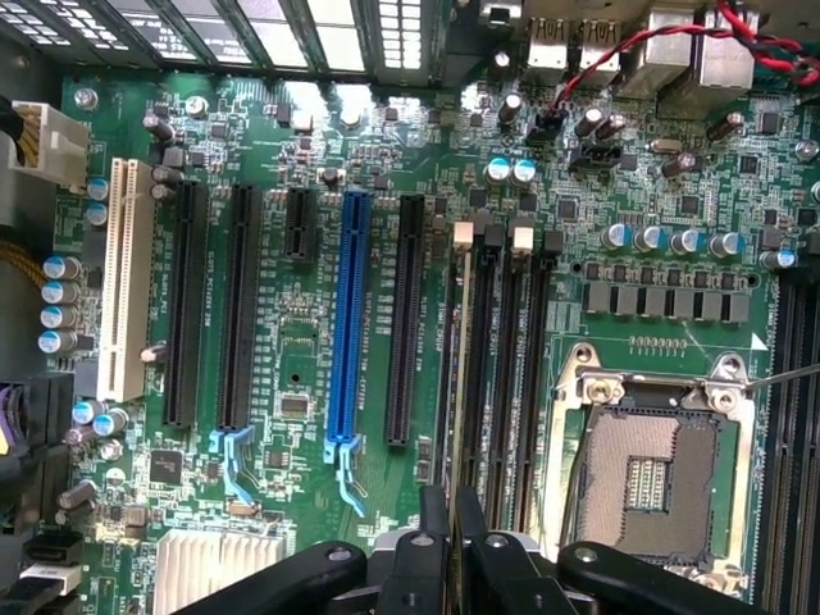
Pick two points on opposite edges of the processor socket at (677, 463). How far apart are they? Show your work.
Real size: about 7.9 cm
Endpoints: (549, 445), (750, 474)
Size in the image = sqrt((750 - 549)^2 + (474 - 445)^2) = 203 px
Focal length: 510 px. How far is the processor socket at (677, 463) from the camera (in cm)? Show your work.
Distance = focal length * real size / size in the image = 510 * 7.9 / 203 = 19.8 cm
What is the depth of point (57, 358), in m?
0.192
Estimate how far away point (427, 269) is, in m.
0.191
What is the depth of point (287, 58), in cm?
17.8
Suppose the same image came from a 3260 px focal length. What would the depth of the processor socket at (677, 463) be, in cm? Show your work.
Distance = focal length * real size / size in the image = 3260 * 7.9 / 203 = 126.9 cm
